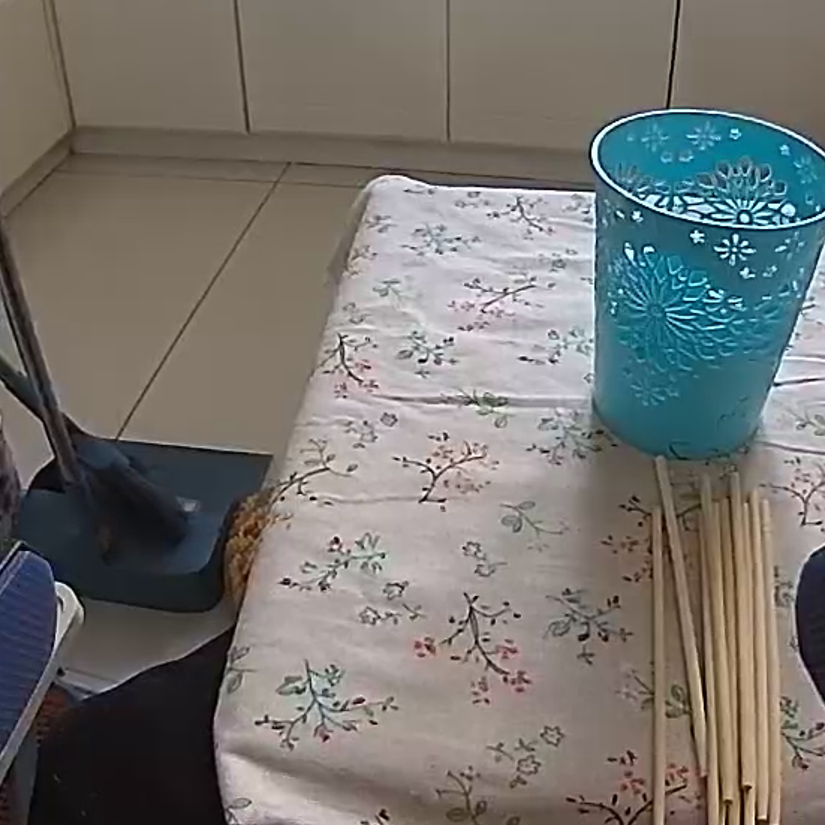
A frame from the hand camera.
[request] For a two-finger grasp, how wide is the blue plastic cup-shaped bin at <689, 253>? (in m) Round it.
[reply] 0.11 m.
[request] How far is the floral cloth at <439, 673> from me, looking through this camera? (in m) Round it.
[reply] 0.38 m.
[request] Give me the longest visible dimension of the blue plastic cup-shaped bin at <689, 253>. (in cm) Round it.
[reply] 19 cm.
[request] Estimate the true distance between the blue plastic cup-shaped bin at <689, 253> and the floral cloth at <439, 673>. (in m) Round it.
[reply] 0.22 m.
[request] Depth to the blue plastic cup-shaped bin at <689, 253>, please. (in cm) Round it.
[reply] 41 cm.
